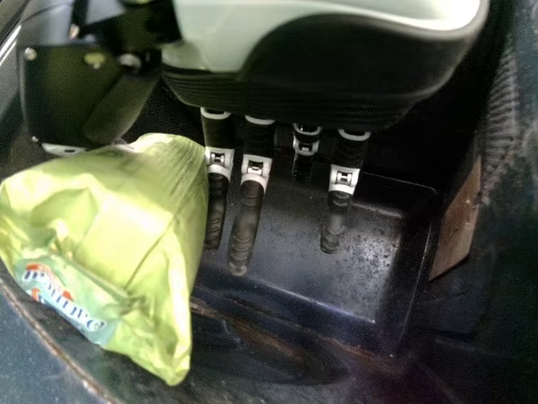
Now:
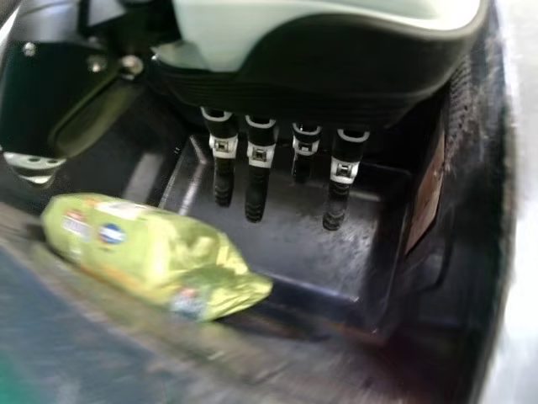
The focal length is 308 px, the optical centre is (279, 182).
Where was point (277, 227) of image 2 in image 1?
[294, 242]
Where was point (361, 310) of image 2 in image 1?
[378, 333]
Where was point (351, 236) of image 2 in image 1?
[371, 254]
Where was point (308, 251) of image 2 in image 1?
[325, 268]
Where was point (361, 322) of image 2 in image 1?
[377, 346]
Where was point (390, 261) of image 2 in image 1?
[410, 283]
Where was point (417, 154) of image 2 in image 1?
[444, 172]
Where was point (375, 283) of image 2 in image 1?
[393, 305]
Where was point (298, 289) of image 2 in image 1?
[313, 308]
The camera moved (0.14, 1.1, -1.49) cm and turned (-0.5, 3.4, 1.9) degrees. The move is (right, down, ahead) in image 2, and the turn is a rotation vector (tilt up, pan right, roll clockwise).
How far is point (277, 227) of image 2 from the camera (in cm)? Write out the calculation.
Same point in image 1: (294, 242)
Lens distortion: small
Corrected for the turn = (294, 242) rotated by (0.5, -3.4, -1.9) degrees = (278, 239)
Shift in y = 239 - 227 = 12 px
Pixels from centre = 239 - 182 = 57 px
Depth = (focal length * move down - pixels from centre * move ahead) / shift = (308 * 1.1 - 57 * (-1.49)) / 12 = (338.8 - (-84.93)) / 12 = 423.73 / 12 = 35.3 cm
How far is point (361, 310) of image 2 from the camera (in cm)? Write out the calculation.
Same point in image 1: (378, 333)
Lens distortion: too large to triangulate
Depth by eye: about 28.7 cm
